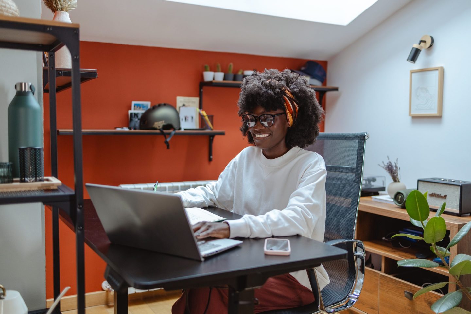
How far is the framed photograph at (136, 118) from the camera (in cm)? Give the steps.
Edges: (136, 110), (136, 129)
Real size ≈ 13.4 cm
Size in pixels = 129 - 110 = 19 px
Focal length ≈ 430 px
Depth = focal length * real size / size in pixels = 430 * 13.4 / 19 = 303.3 cm
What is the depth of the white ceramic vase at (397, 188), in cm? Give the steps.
Edges: (388, 194), (403, 183)
Real size ≈ 12.1 cm
Size in pixels = sqrt((403 - 388)^2 + (194 - 183)^2) = 19 px
Depth = focal length * real size / size in pixels = 430 * 12.1 / 19 = 273.8 cm
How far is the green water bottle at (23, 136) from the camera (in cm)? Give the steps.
Edges: (19, 82), (18, 178)
Real size ≈ 28.4 cm
Size in pixels = sqrt((19 - 18)^2 + (178 - 82)^2) = 96 px
Depth = focal length * real size / size in pixels = 430 * 28.4 / 96 = 127.2 cm
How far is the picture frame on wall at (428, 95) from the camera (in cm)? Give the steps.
Edges: (426, 68), (425, 117)
Real size ≈ 32.2 cm
Size in pixels = sqrt((426 - 425)^2 + (117 - 68)^2) = 49 px
Depth = focal length * real size / size in pixels = 430 * 32.2 / 49 = 282.6 cm
